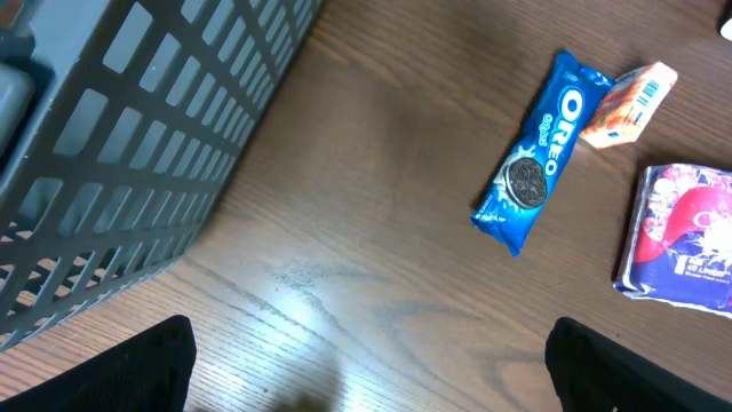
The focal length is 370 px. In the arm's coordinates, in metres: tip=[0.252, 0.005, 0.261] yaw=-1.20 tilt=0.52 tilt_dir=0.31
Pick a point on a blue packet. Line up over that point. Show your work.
Blue packet: at (578, 86)
Spot straight below the gripper: (358, 258)
Gap right in the picture ≈ 0.207 m
Gap up in the picture ≈ 0.166 m
Picture right, in the arm's axes = (cos(yaw), sin(yaw)) = (cos(-1.20), sin(-1.20)) = (0.362, -0.932)
Picture up, in the arm's axes = (-sin(yaw), cos(yaw)) = (0.932, 0.362)
Move = gap right × picture right + gap up × picture up = 0.207 × (0.362, -0.932) + 0.166 × (0.932, 0.362) = (0.230, -0.133) m
Goal = tip + move = (0.252, 0.005) + (0.230, -0.133) = (0.482, -0.128) m
Distance to move = √(0.230² + (-0.133)²) = 0.266 m
Lined up before moving (within 0.02 m)? 0.266 ≥ 0.02, so no
